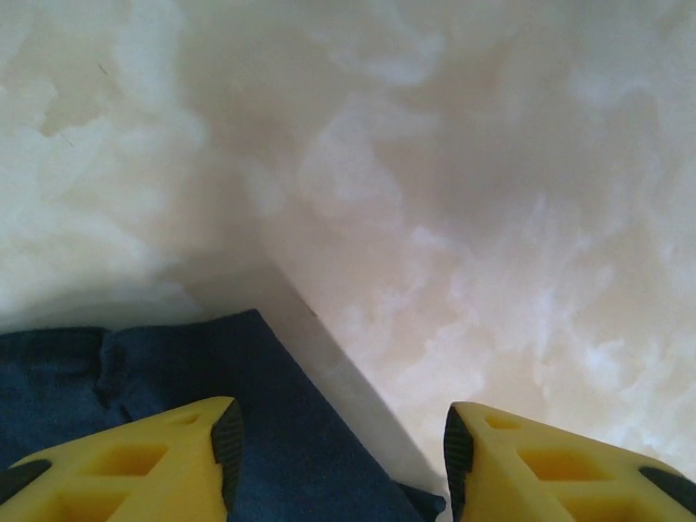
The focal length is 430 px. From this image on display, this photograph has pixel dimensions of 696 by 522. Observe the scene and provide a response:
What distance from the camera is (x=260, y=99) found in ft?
0.34

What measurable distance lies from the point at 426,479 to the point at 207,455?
95mm

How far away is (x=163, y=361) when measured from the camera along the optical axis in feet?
0.34

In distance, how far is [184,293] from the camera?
11.1 cm

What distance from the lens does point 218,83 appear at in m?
0.10

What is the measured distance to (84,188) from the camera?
0.330ft

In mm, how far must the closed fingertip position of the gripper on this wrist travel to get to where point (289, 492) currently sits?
34

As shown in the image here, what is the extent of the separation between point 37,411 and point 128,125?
71 mm

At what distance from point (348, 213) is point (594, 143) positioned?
7.9 centimetres

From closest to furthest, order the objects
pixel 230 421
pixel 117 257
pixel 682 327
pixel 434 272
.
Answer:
pixel 230 421 < pixel 117 257 < pixel 434 272 < pixel 682 327

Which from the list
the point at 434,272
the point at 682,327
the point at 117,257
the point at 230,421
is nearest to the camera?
the point at 230,421

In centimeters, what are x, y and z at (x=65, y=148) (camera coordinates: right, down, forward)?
(-6.4, -2.7, 9.8)

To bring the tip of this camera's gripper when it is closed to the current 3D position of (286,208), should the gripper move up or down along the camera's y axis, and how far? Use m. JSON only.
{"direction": "up", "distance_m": 0.049}

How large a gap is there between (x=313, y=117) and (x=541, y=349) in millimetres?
104

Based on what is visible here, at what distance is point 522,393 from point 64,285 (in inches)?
5.52

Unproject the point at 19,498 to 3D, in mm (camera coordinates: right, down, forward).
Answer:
(-42, 30, 55)

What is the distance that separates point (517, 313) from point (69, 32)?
140 mm

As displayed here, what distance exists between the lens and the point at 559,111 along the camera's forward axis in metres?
0.12

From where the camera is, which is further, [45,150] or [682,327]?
[682,327]

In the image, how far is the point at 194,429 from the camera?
0.248ft

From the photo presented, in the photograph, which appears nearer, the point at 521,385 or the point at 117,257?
the point at 117,257

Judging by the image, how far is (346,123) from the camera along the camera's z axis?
0.11 metres

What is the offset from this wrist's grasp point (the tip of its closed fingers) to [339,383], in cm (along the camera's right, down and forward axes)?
(-0.1, 0.1, 3.3)

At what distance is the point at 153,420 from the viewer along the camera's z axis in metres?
0.08

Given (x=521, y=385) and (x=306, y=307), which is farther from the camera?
(x=521, y=385)

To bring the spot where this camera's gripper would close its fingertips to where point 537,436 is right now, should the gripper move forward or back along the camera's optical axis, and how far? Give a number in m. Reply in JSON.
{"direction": "back", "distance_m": 0.020}

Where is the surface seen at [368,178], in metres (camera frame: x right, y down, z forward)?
(0.007, -0.023, 0.115)
